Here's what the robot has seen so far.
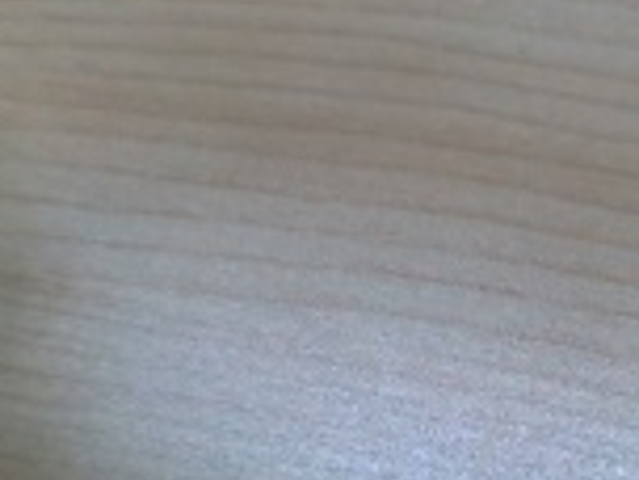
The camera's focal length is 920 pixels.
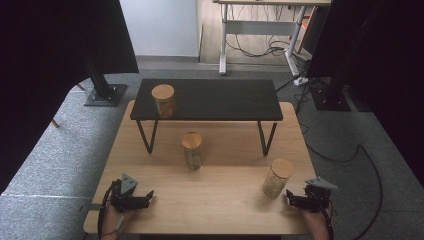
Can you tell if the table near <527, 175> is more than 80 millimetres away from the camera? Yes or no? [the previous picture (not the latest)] yes
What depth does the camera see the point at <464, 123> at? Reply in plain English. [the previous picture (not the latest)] I'd estimate 127 millimetres.
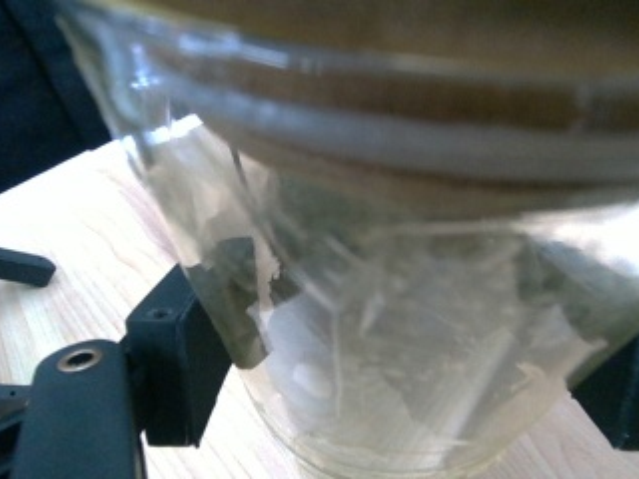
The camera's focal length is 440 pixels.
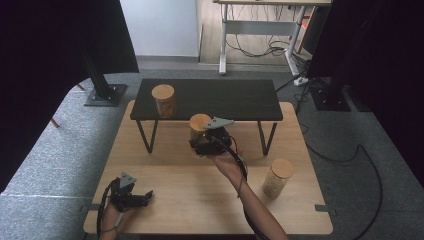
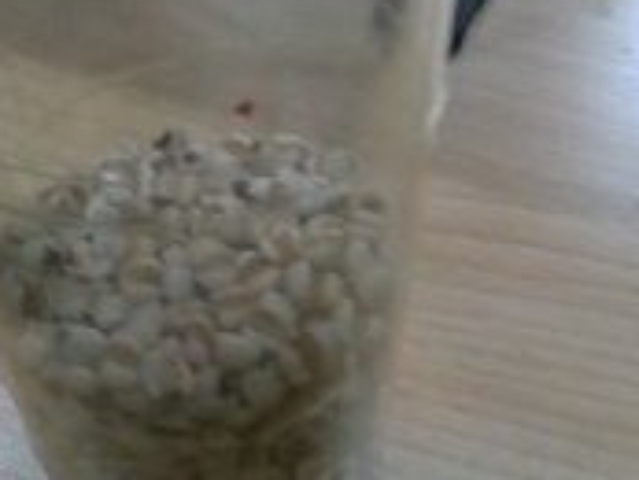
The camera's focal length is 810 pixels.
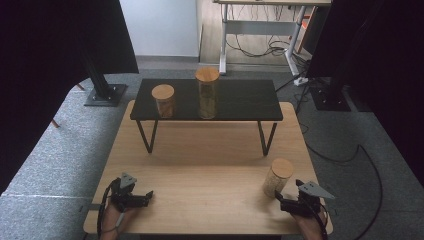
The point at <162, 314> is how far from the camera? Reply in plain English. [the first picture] 113 millimetres from the camera.
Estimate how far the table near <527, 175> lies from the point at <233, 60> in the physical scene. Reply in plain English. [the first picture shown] Roughly 45 millimetres.
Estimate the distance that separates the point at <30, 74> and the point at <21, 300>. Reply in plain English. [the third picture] Around 872 millimetres.
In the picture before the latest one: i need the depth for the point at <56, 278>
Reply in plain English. About 99 millimetres.
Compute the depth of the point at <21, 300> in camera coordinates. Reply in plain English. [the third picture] Estimated at 323 millimetres.
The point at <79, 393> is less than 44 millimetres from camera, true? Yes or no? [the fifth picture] no
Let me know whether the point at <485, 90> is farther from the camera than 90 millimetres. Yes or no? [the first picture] yes
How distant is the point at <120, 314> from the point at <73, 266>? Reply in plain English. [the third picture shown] I get 67 millimetres.
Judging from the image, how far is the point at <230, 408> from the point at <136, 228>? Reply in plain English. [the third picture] About 176 millimetres, straight-line.
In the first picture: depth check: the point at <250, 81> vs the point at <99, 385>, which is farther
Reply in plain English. It's the point at <250, 81>.
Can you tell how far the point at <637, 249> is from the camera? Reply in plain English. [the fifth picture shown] Around 195 millimetres.
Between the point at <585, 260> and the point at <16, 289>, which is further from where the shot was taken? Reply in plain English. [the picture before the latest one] That would be the point at <585, 260>.
